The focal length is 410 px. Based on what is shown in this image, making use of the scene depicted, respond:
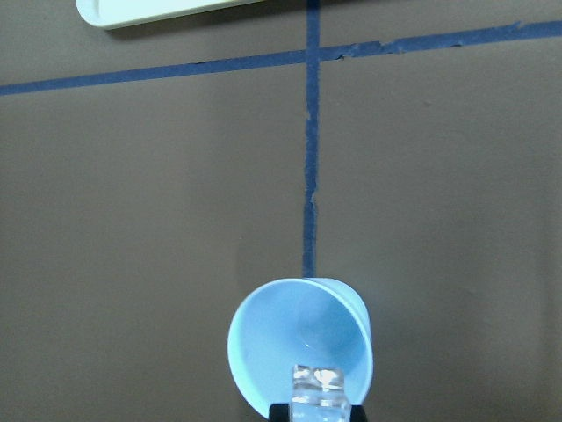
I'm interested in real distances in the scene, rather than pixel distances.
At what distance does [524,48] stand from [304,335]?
0.233m

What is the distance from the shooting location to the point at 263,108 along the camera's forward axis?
0.310m

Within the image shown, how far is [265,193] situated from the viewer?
30.7cm

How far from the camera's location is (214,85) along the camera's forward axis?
1.062 ft

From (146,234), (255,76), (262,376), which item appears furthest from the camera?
(146,234)

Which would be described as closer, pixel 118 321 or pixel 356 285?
pixel 356 285

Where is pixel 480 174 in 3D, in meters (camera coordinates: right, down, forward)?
(0.128, -0.023, 0.261)

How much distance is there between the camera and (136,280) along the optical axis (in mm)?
342

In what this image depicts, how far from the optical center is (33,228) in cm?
38.1

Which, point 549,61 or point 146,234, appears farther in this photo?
point 146,234

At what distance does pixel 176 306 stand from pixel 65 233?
131 millimetres

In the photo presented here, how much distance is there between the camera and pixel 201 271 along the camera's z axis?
0.322 metres

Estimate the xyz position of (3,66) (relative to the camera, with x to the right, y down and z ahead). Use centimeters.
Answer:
(-27.6, -14.2, 40.1)

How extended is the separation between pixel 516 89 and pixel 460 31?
0.053m

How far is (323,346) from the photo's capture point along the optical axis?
0.274 m

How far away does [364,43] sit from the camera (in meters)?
0.287

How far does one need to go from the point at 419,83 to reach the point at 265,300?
17.6cm

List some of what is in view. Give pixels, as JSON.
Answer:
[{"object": "clear ice cube", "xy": [321, 384]}]
